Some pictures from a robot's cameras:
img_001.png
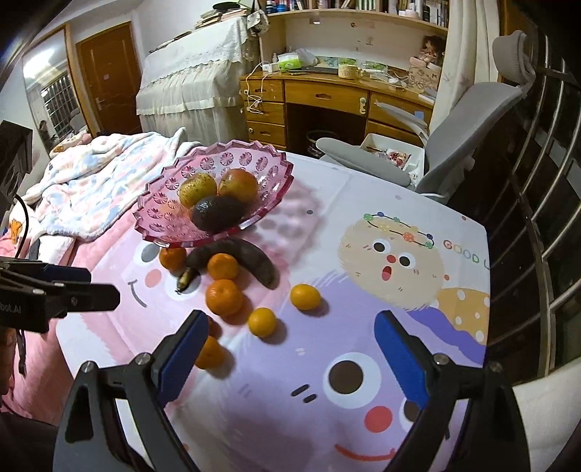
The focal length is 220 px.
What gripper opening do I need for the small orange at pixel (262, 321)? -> 34 millimetres
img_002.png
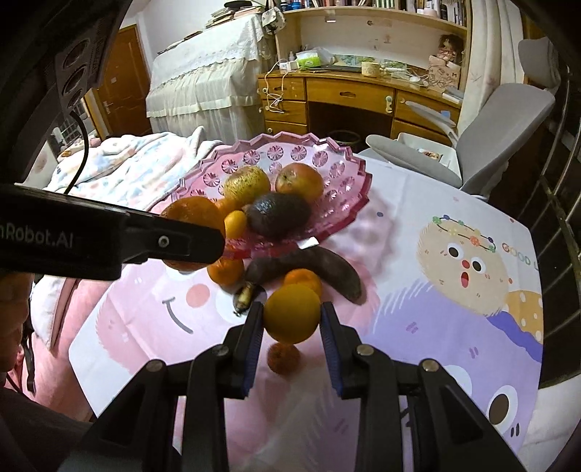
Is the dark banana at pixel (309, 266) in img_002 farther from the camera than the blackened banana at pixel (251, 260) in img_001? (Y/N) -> N
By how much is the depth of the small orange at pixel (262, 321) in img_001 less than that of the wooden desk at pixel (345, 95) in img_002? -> 679 millimetres
